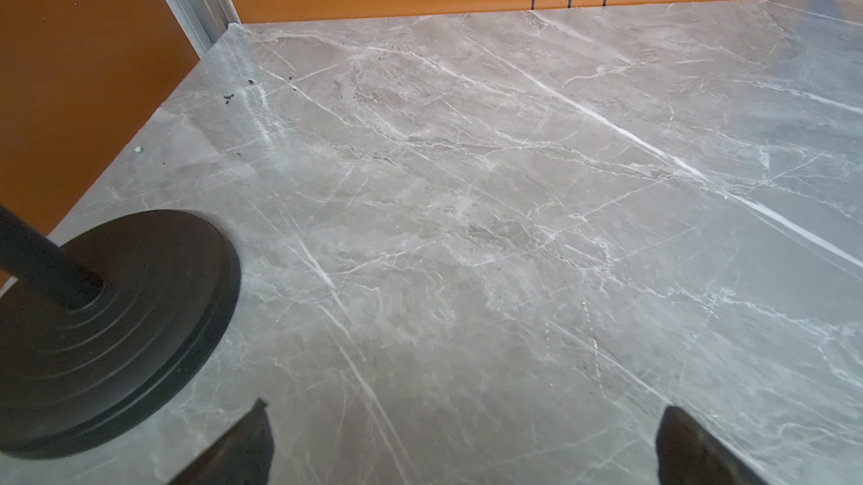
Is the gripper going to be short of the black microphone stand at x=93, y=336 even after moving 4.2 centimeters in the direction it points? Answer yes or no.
yes
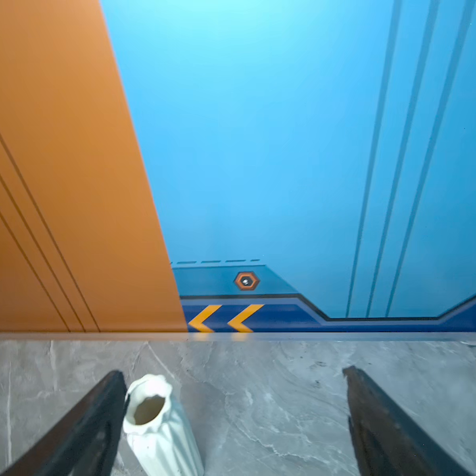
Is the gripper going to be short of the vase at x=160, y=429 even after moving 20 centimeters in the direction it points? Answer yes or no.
no
